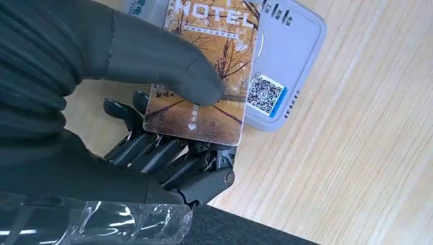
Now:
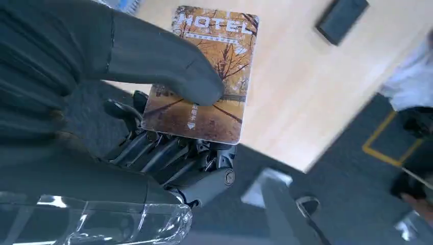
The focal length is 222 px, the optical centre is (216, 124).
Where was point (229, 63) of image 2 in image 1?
moved
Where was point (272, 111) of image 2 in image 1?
out of view
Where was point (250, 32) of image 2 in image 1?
moved
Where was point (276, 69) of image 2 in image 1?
out of view
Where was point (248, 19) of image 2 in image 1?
moved
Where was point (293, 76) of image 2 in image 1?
out of view
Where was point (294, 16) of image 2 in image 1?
out of view
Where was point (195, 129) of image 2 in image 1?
moved
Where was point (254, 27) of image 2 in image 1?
moved
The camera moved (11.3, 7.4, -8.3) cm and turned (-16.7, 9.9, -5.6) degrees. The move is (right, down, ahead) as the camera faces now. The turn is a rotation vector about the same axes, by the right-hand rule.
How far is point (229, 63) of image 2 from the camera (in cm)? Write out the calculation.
In image 1: it moved, so can't triangulate
Estimated depth ~ 12.0 cm
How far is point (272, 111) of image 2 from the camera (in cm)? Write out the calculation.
In image 1: out of view, so can't triangulate
Estimated depth ~ 38.5 cm
